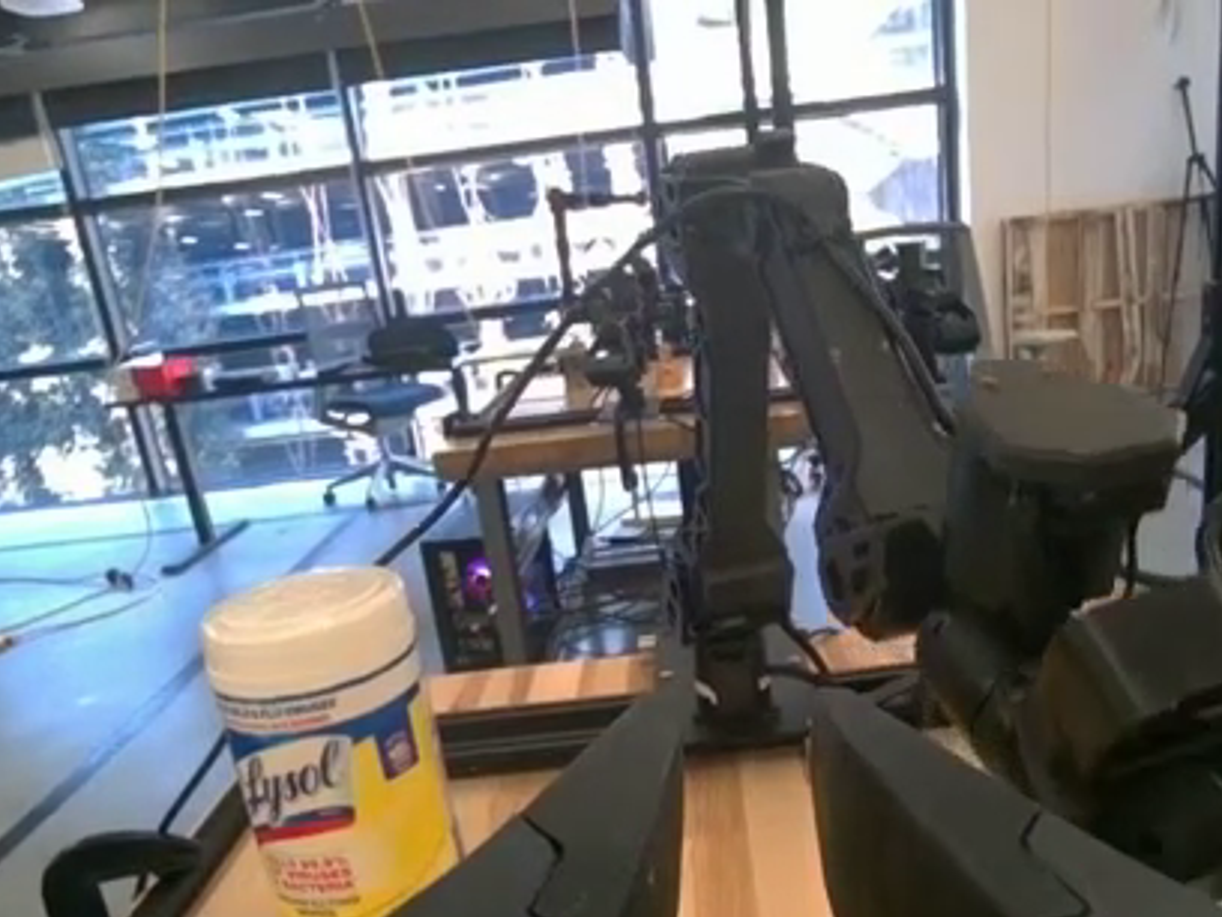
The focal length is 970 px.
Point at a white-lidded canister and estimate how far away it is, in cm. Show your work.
Pixel: (309, 639)
Opposite edges: (236, 774), (434, 725)
Span in the image = √((434 − 236)² + (774 − 725)²) = 204 px
Actual span ≈ 10.1 cm
Distance = focal length × actual span / span in the image = 970 × 10.1 / 204 = 48.0 cm
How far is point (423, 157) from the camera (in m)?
4.51
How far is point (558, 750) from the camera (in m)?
0.73
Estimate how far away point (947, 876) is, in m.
0.07
